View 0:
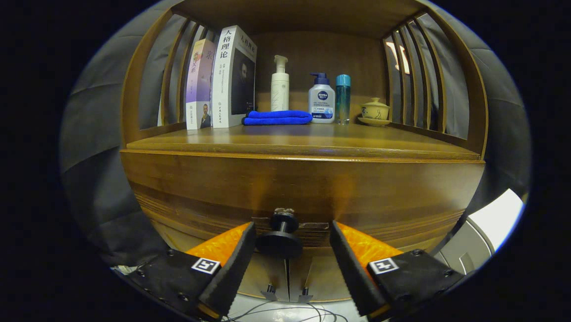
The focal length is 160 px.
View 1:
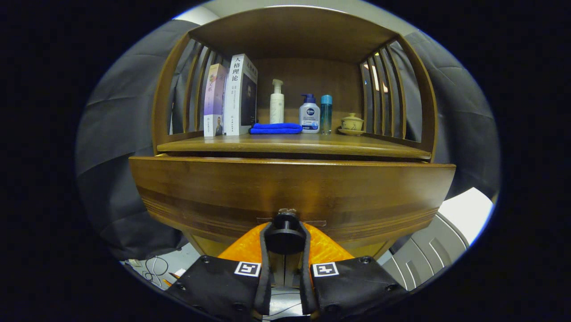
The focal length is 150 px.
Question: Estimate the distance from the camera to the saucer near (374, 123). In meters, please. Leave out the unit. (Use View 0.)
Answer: 0.343

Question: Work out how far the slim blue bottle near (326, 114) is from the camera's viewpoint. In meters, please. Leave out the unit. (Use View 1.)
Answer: 0.407

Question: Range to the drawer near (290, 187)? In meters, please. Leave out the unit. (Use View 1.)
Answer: 0.130

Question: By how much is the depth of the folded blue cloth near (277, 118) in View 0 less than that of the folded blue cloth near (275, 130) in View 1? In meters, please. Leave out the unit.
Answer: 0.053

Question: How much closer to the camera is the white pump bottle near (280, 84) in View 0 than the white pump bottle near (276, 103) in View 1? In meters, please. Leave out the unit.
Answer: 0.058

